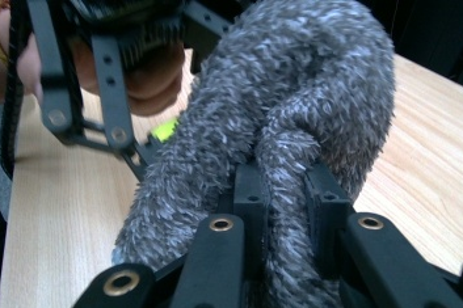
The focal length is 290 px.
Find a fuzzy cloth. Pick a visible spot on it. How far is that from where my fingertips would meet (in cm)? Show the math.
Where the fingertips would meet: at (276, 173), depth: about 11.2 cm
Fuzzy cloth: at (285, 131), depth: about 8.6 cm
Ahead = object depth - fingertip depth = 8.6 - 11.2 = -2.6 cm
Right of the fingertips: about 0.1 cm
Down from the fingertips: about -1.4 cm
Total distance = sqrt(ahead^2 + right^2 + down^2) = sqrt((-2.6)^2 + 0.1^2 + (-1.4)^2) = 3.0 cm
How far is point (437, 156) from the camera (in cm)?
32.0
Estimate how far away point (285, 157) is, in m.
0.09
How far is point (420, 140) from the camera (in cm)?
34.0
